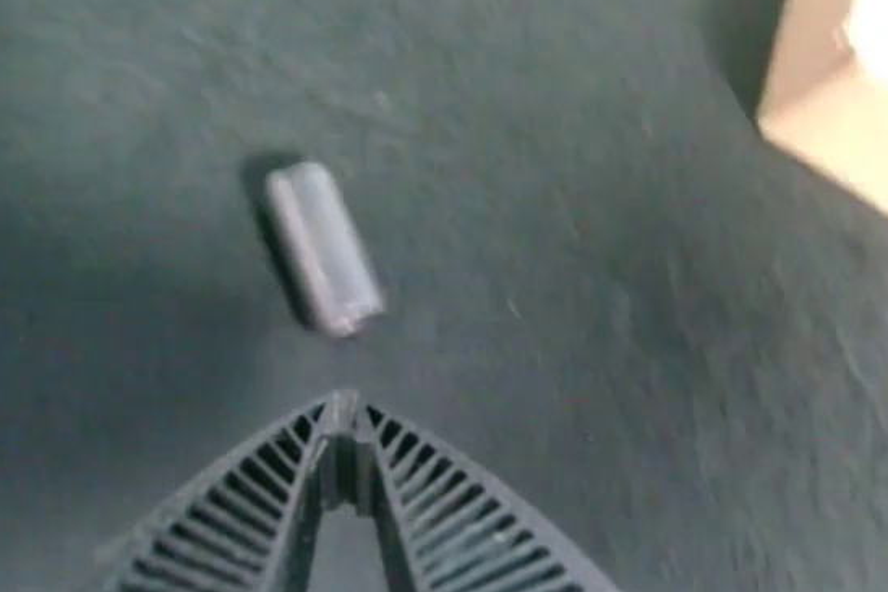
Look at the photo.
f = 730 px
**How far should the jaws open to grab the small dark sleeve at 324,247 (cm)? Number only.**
1.6

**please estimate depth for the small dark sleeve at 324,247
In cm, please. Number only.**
15.2

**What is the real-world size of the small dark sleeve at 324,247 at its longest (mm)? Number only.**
38

